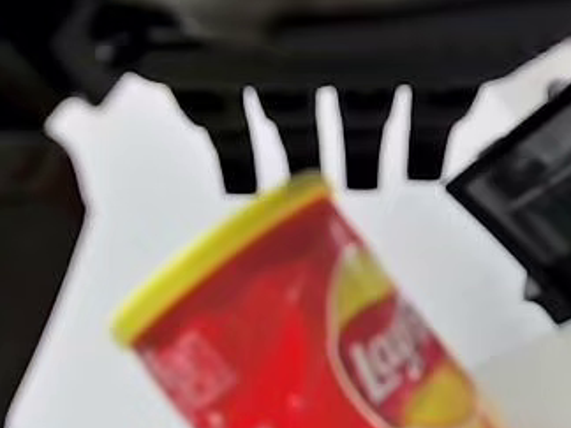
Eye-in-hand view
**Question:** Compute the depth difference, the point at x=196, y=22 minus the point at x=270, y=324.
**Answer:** -64 mm

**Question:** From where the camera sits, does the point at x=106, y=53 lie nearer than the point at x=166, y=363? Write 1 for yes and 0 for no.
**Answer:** 1

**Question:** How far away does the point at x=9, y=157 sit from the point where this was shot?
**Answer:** 74 mm

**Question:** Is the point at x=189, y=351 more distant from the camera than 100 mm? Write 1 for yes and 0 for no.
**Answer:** 1

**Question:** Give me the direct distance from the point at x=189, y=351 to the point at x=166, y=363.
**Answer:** 8 mm

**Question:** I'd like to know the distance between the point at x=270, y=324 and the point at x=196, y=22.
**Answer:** 81 mm

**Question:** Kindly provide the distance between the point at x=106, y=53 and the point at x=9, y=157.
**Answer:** 18 mm

